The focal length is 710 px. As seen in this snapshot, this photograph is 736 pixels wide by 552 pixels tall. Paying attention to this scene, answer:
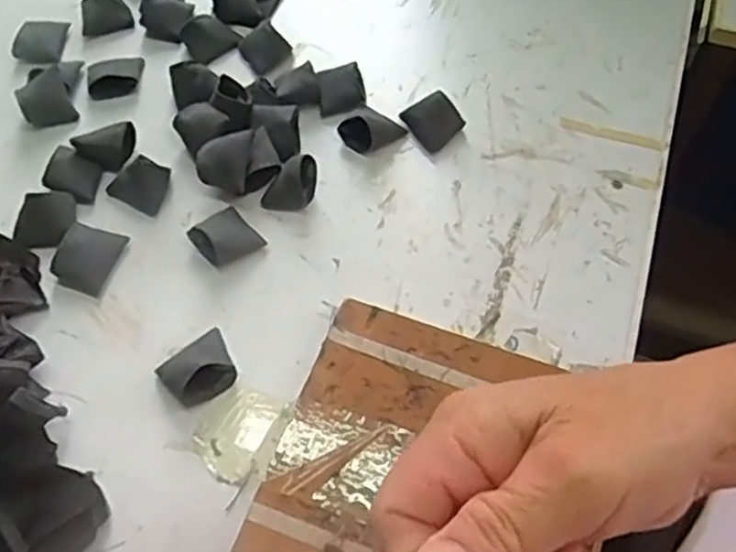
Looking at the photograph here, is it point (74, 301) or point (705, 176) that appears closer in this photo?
point (74, 301)

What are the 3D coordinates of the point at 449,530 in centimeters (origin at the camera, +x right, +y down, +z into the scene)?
(2.3, 6.8, 20.1)

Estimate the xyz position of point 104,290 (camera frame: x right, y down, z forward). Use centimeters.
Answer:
(-17.5, 0.8, 48.7)

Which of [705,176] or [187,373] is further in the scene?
[705,176]

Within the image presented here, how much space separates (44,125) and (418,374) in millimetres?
352

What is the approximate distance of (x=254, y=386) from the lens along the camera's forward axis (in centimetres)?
45.0

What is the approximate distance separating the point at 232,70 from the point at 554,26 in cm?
27.6

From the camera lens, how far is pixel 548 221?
49.4cm

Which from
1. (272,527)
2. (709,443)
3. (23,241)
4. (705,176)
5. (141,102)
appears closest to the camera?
(709,443)

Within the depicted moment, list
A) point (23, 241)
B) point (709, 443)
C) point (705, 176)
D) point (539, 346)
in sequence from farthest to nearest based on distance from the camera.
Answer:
point (705, 176), point (23, 241), point (539, 346), point (709, 443)

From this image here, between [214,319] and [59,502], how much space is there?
131 millimetres

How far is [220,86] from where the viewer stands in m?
0.535

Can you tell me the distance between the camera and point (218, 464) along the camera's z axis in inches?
16.90

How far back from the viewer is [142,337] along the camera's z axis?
1.542 feet

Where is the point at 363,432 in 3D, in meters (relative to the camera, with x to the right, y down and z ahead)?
(-0.002, 0.088, 0.418)

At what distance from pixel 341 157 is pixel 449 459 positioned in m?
0.346

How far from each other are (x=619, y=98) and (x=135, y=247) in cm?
38.1

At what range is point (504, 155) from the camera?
0.523m

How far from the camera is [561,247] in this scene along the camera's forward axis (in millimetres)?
485

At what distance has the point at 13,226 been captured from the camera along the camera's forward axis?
51.1cm

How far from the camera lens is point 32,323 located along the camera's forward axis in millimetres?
479

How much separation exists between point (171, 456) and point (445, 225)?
22.7cm

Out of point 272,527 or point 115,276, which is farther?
point 115,276
